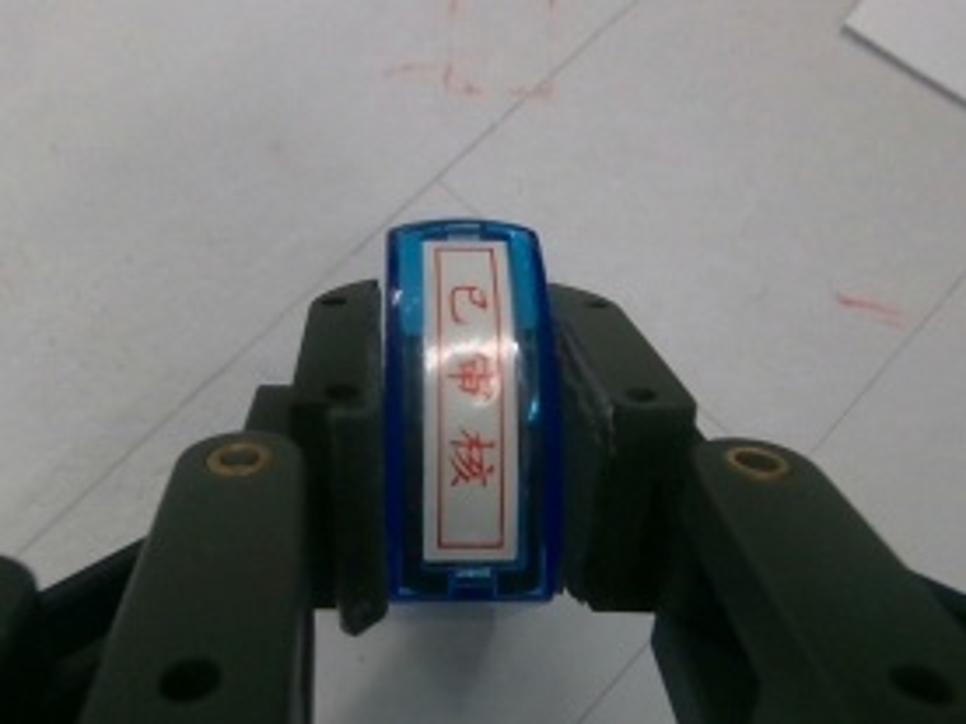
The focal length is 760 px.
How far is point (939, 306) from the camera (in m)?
0.150
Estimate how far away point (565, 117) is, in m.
0.162
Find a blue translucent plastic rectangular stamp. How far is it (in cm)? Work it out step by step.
Location: (470, 341)
Opposite edges: (472, 222), (472, 599)
Apparent span = 599 - 222 = 377 px
Actual span ≈ 5.4 cm
Distance = focal length * actual span / apparent span = 760 * 5.4 / 377 = 10.9 cm
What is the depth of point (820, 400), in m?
0.146
